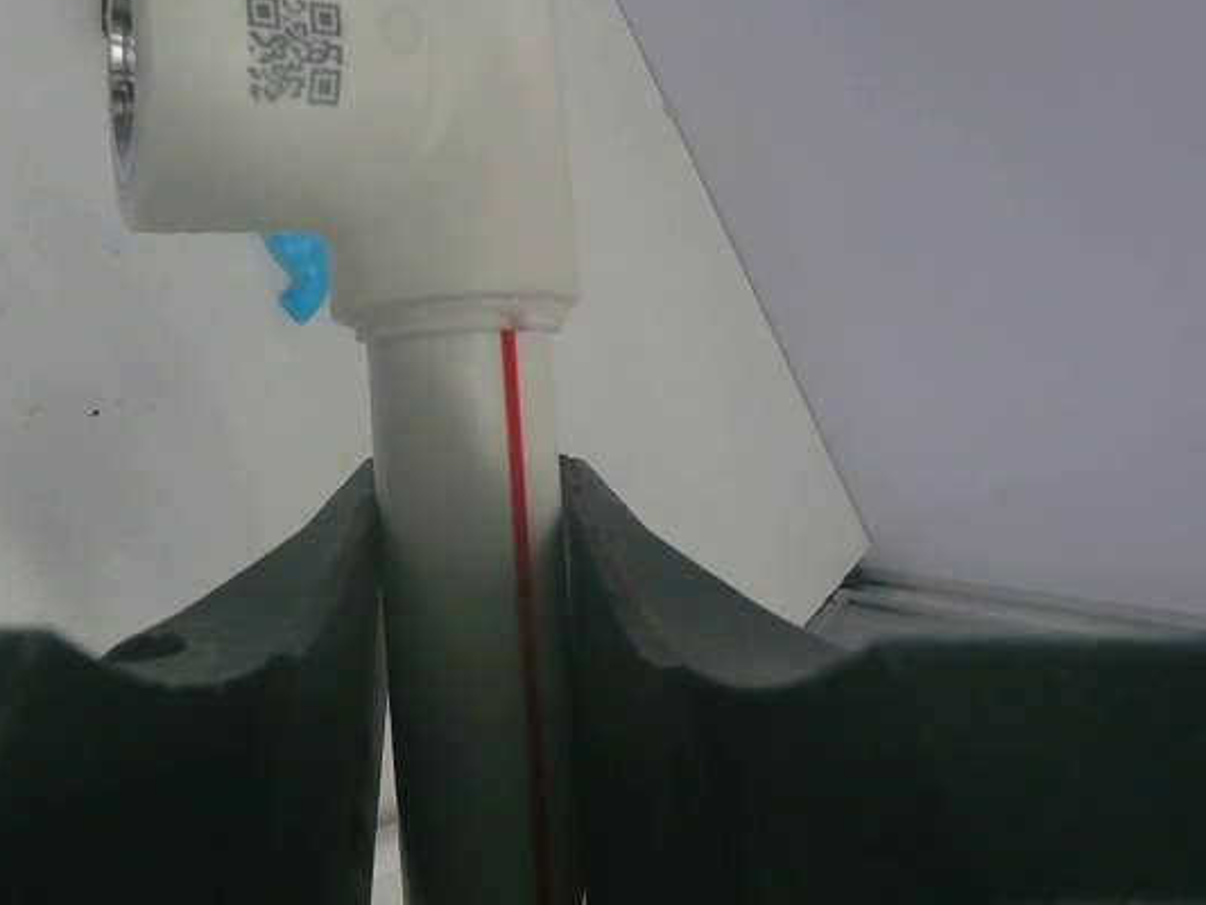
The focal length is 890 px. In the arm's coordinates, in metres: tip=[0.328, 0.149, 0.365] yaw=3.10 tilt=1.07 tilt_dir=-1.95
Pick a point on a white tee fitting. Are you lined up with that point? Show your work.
White tee fitting: at (342, 80)
Going straight down, the gripper lands at: (127, 460)
Gap right in the picture: about -0.043 m, ignoring height (the point only appears right of the landing spot because of the viewpoint)
Gap up in the picture: about 0.043 m
Picture right, in the arm's axes = (cos(yaw), sin(yaw)) = (cos(3.10), sin(3.10)) = (-0.999, 0.042)
Picture up, in the arm's axes = (-sin(yaw), cos(yaw)) = (-0.042, -0.999)
Move = gap right * picture right + gap up * picture up = -0.043 * (-0.999, 0.042) + 0.043 * (-0.042, -0.999) = (0.041, -0.045) m
Target = tip + move = (0.328, 0.149) + (0.041, -0.045) = (0.369, 0.104) m
Length of the move = sqrt(0.041^2 + (-0.045)^2) = 0.061 m
Lined up (within 0.02 m)? 0.061 >= 0.02, so no
